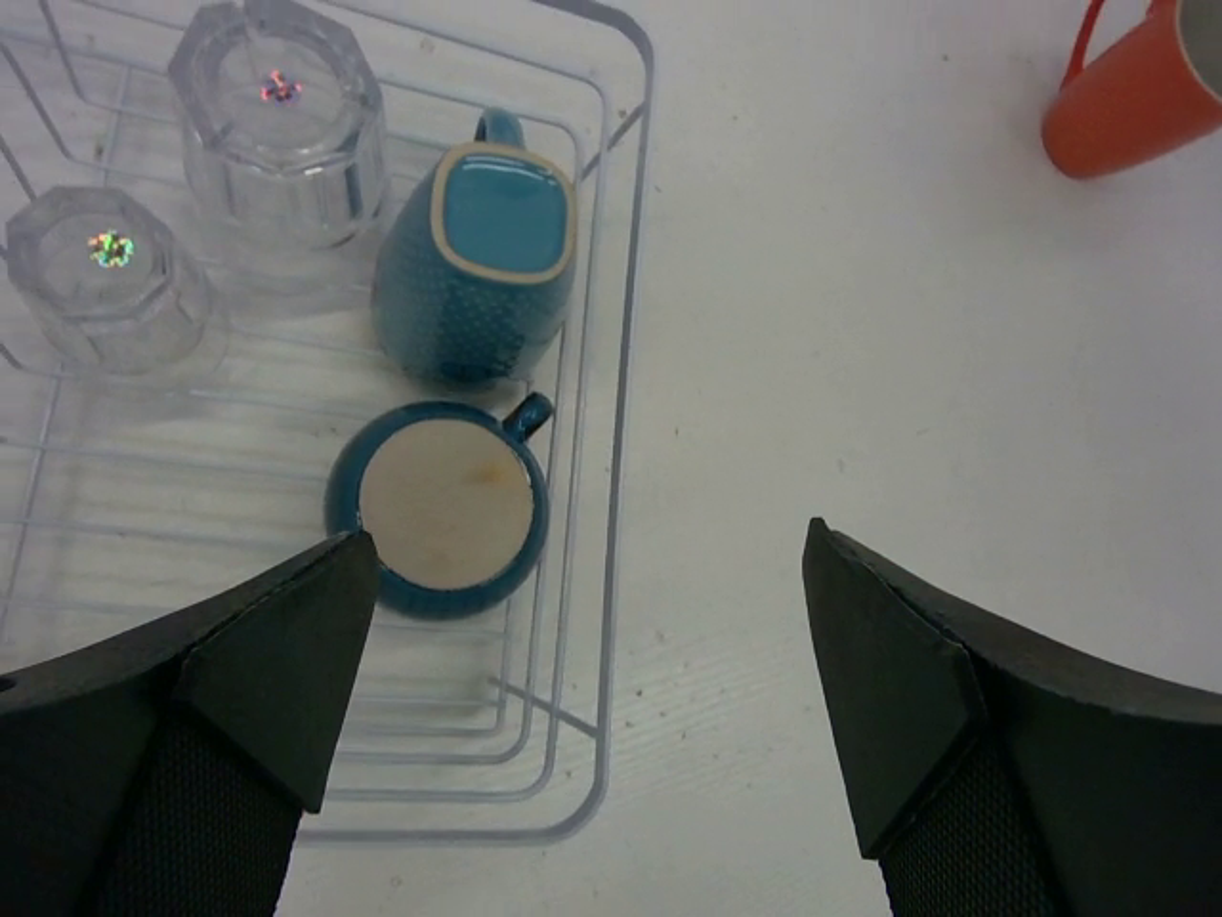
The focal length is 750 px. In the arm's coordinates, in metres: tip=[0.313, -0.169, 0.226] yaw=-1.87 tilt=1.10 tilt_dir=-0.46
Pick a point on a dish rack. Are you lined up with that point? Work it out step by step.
Dish rack: pixel (146, 501)
Where the gripper would land if lowered vertically: (485, 612)
Gap right in the picture ≈ -0.135 m
Gap up in the picture ≈ 0.046 m
Picture right, in the arm's axes = (cos(yaw), sin(yaw)) = (cos(-1.87), sin(-1.87)) = (-0.295, -0.956)
Picture up, in the arm's axes = (-sin(yaw), cos(yaw)) = (0.956, -0.295)
Move = gap right × picture right + gap up × picture up = -0.135 × (-0.295, -0.956) + 0.046 × (0.956, -0.295) = (0.084, 0.115) m
Goal = tip + move = (0.313, -0.169) + (0.084, 0.115) = (0.397, -0.054) m
Length of the move = √(0.084² + 0.115²) = 0.142 m
Lined up (within 0.02 m)? 0.142 ≥ 0.02, so no
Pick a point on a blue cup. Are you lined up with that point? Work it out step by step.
Blue cup: pixel (478, 256)
Where the gripper would land if lowered vertically: (485, 612)
Gap right in the picture ≈ -0.015 m
Gap up in the picture ≈ 0.114 m
Picture right, in the arm's axes = (cos(yaw), sin(yaw)) = (cos(-1.87), sin(-1.87)) = (-0.295, -0.956)
Picture up, in the arm's axes = (-sin(yaw), cos(yaw)) = (0.956, -0.295)
Move = gap right × picture right + gap up × picture up = -0.015 × (-0.295, -0.956) + 0.114 × (0.956, -0.295) = (0.113, -0.019) m
Goal = tip + move = (0.313, -0.169) + (0.113, -0.019) = (0.426, -0.188) m
Length of the move = √(0.113² + (-0.019)²) = 0.115 m
Lined up (within 0.02 m)? 0.115 ≥ 0.02, so no
